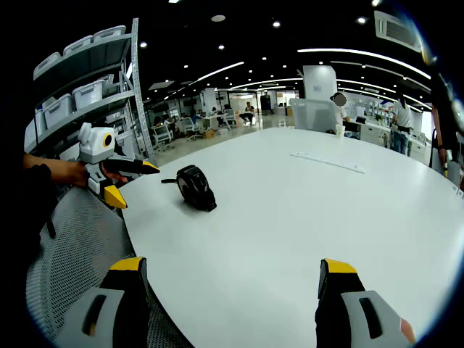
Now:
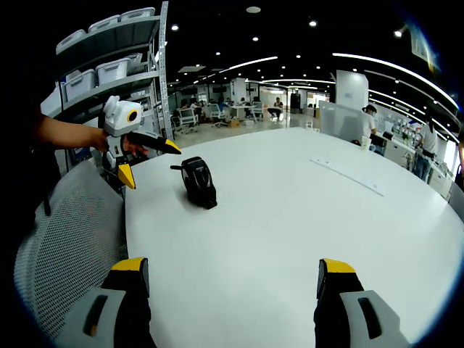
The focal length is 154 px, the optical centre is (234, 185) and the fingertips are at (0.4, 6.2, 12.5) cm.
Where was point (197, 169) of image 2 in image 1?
[194, 175]
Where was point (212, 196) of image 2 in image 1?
[211, 199]
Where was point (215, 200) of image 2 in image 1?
[214, 202]
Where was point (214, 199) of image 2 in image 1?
[214, 201]
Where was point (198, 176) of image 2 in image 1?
[196, 182]
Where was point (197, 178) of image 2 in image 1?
[195, 184]
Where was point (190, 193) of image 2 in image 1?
[189, 200]
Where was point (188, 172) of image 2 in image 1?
[186, 179]
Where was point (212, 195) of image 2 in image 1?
[210, 198]
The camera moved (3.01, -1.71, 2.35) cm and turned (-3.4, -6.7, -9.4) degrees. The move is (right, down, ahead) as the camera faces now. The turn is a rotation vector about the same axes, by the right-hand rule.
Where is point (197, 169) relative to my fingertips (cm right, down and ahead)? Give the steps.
Match in image 1: (194, 175)
Lens distortion: small
Corrected for the turn = (194, 175) rotated by (3.4, 6.7, 9.4) degrees = (215, 161)
Parallax in x = 215 - 197 = 18 px
Pixels from centre = 215 - 234 = -19 px
Depth = (focal length · move right - pixels from centre · move ahead) / parallax = (154 · 3.01 - (-19) · 2.35) / 18 = (463.54 - (-44.65)) / 18 = 508.19 / 18 = 28.2 cm
Right of the camera = (x - centre x) · depth / focal length = (197 - 234) · 28.2 / 154 = -6.8 cm
Down from the camera = (y - centre y) · depth / focal length = (169 - 185) · 28.2 / 154 = -2.9 cm
From the fingertips = (right, down, depth) - fingertips = (-6.8, -2.9, 28.2) - (0.4, 6.2, 12.5) = (-7.2, -9.1, 15.7) cm
Between the fingers? no
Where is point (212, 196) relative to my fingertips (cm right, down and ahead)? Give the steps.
Match in image 1: (211, 199)
Lens distortion: small
Corrected for the turn = (211, 199) rotated by (3.4, 6.7, 9.4) degrees = (228, 187)
Parallax in x = 228 - 212 = 16 px
Pixels from centre = 228 - 234 = -6 px
Depth = (focal length · move right - pixels from centre · move ahead) / parallax = (154 · 3.01 - (-6) · 2.35) / 16 = (463.54 - (-14.1)) / 16 = 477.64 / 16 = 29.9 cm
Right of the camera ≈ -4.2 cm
Down from the camera ≈ 2.3 cm
From the fingertips = (right, down, depth) - fingertips = (-4.2, 2.3, 29.9) - (0.4, 6.2, 12.5) = (-4.6, -3.9, 17.4) cm
Between the fingers? no
